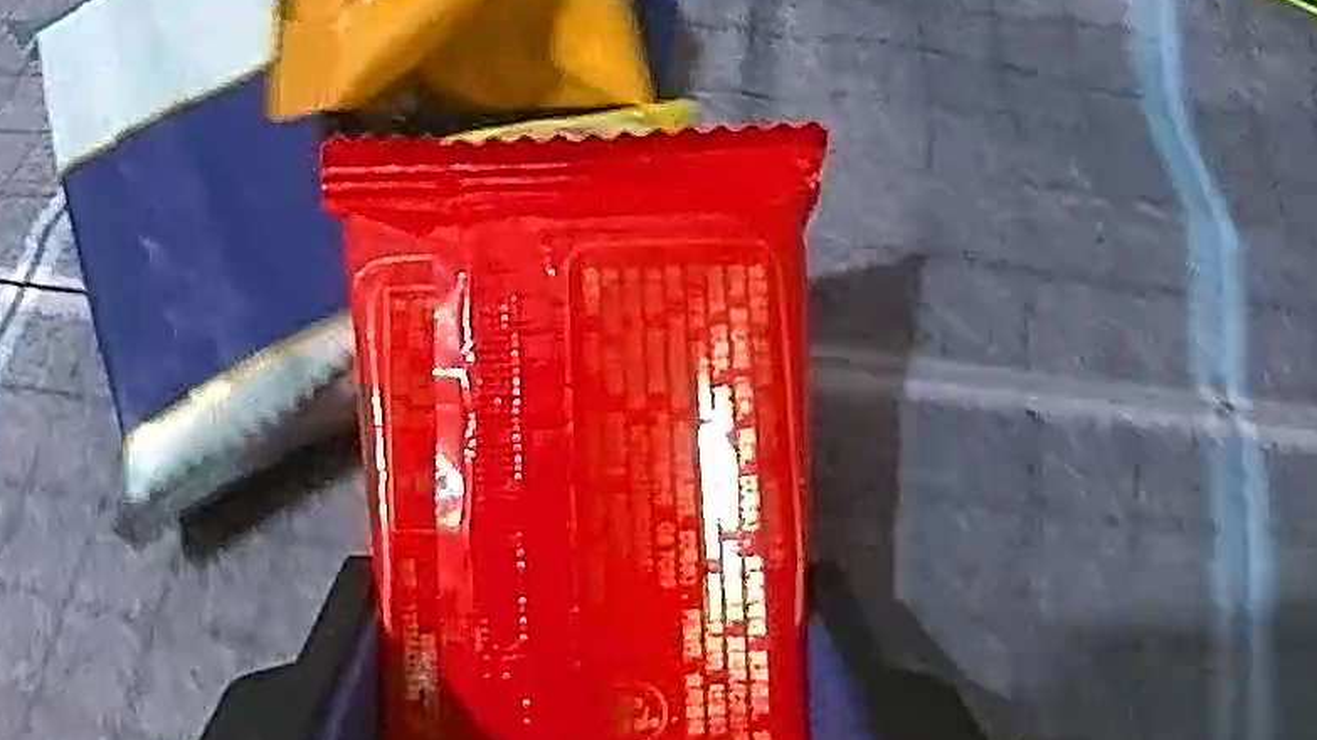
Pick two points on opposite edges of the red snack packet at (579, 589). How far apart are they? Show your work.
Real size ≈ 4.5 cm
Opposite edges: (373, 596), (807, 582)
Size in pixels = √((807 − 373)² + (596 − 582)²) = 434 px
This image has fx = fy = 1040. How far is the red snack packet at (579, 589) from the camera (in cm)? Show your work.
Depth = focal length × real size / size in pixels = 1040 × 4.5 / 434 = 10.8 cm
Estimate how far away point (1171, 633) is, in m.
0.122
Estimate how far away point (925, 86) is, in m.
0.179
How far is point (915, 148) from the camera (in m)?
0.171
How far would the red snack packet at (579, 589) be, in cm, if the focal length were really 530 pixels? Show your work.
Depth = focal length × real size / size in pixels = 530 × 4.5 / 434 = 5.5 cm
